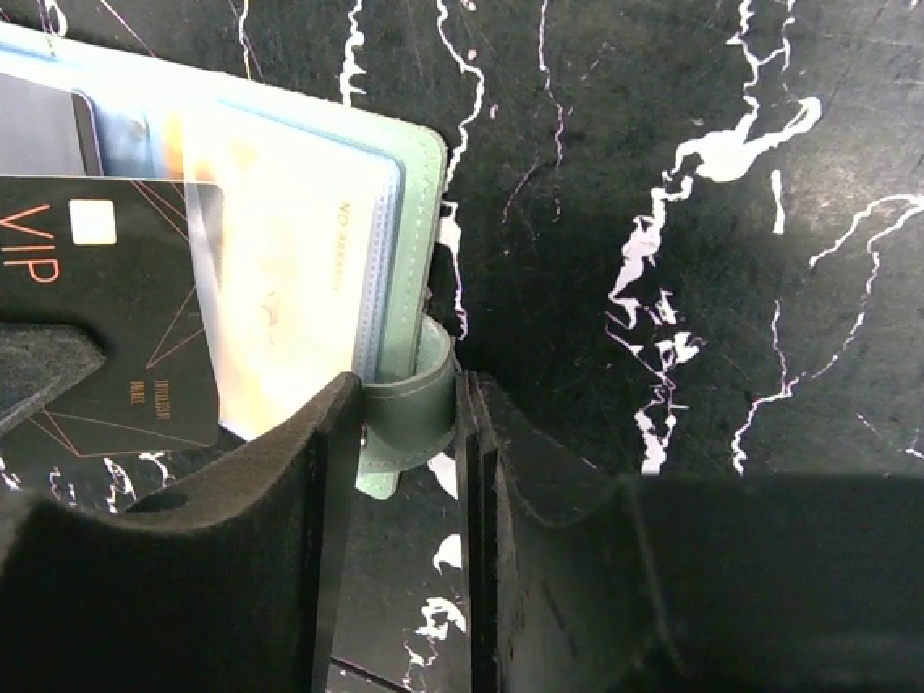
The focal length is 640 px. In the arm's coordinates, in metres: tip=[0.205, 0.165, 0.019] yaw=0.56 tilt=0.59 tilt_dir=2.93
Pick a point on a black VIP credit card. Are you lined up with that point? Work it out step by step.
Black VIP credit card: at (88, 255)
Where the gripper would land: (408, 382)
Error right in the picture ≈ -0.071 m
Error up in the picture ≈ 0.027 m
Picture right, in the arm's axes = (cos(yaw), sin(yaw)) = (cos(0.56), sin(0.56)) = (0.847, 0.531)
Picture up, in the arm's axes = (-sin(yaw), cos(yaw)) = (-0.531, 0.847)
Move = error right · picture right + error up · picture up = -0.071 · (0.847, 0.531) + 0.027 · (-0.531, 0.847) = (-0.074, -0.015) m
Target = tip + move = (0.205, 0.165) + (-0.074, -0.015) = (0.131, 0.150) m
Length of the move = √((-0.074)² + (-0.015)²) = 0.076 m
Lined up (within 0.02 m)? 0.076 ≥ 0.02, so no
